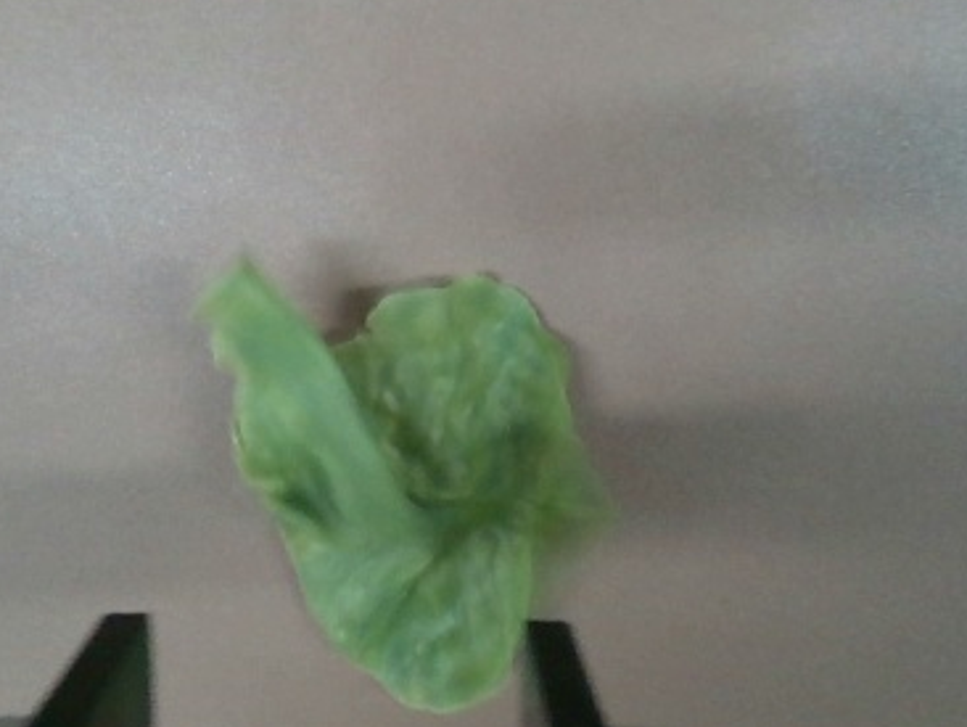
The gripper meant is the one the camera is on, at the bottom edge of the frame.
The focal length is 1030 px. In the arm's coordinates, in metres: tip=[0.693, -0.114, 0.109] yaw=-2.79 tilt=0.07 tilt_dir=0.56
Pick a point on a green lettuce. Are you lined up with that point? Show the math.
Green lettuce: pixel (410, 456)
Going straight down, the gripper lands at: (390, 499)
Error right in the picture: about 0.005 m
Error up in the picture: about 0.012 m
Picture right, in the arm's axes = (cos(yaw), sin(yaw)) = (cos(-2.79), sin(-2.79)) = (-0.939, -0.344)
Picture up, in the arm's axes = (-sin(yaw), cos(yaw)) = (0.344, -0.939)
Move = error right * picture right + error up * picture up = 0.005 * (-0.939, -0.344) + 0.012 * (0.344, -0.939) = (-0.001, -0.013) m
Goal = tip + move = (0.693, -0.114) + (-0.001, -0.013) = (0.692, -0.127) m
Distance to move = sqrt((-0.001)^2 + (-0.013)^2) = 0.013 m
Lined up (within 0.02 m)? 0.013 < 0.02, so yes
